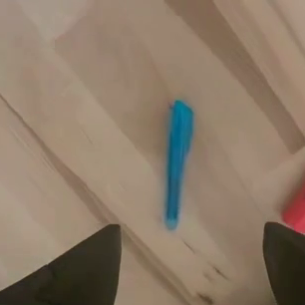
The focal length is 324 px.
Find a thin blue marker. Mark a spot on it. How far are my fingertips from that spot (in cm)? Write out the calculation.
Where the fingertips would meet: pixel (194, 236), depth: about 10.9 cm
Thin blue marker: pixel (178, 163), depth: about 21.5 cm
Forward = object depth - fingertip depth = 21.5 - 10.9 = 10.6 cm
Right of the fingertips: about 0.0 cm
Down from the fingertips: about -3.1 cm
Distance = sqrt(forward^2 + right^2 + down^2) = sqrt(10.6^2 + 0.0^2 + (-3.1)^2) = 11.0 cm
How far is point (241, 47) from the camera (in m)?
0.198
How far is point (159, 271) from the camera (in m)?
0.245
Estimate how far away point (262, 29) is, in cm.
19.5
